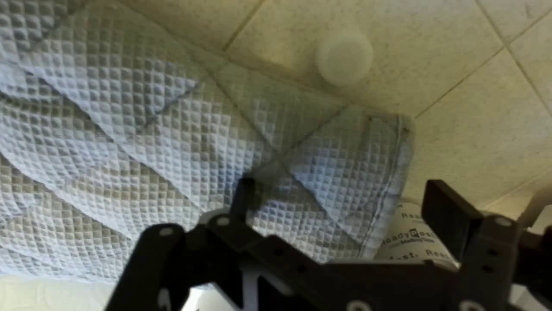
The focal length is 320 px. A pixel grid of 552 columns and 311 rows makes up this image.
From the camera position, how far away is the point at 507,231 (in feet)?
0.36

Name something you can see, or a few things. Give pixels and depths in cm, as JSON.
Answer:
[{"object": "quilted grey fabric", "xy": [172, 143], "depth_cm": 13.8}, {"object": "tape roll", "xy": [413, 233], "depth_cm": 20.2}]

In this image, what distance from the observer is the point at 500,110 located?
0.18 meters

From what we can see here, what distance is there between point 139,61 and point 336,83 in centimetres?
9.8

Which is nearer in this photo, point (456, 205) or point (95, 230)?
point (456, 205)

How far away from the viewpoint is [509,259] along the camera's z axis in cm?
8.8

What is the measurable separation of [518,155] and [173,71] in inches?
8.40

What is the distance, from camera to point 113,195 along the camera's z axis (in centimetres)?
15.2

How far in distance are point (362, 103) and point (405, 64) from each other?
0.03 meters

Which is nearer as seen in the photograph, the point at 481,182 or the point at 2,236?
the point at 2,236

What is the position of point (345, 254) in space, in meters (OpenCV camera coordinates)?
(0.037, 0.054, 0.175)

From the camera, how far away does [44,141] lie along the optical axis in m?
0.14

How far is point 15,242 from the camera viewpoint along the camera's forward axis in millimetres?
165

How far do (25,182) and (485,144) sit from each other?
0.838 ft

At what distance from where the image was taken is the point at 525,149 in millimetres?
201

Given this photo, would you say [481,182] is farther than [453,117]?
Yes

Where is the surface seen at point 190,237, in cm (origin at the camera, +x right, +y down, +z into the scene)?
(-3.1, 2.9, 11.3)

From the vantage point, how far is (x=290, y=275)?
0.08m
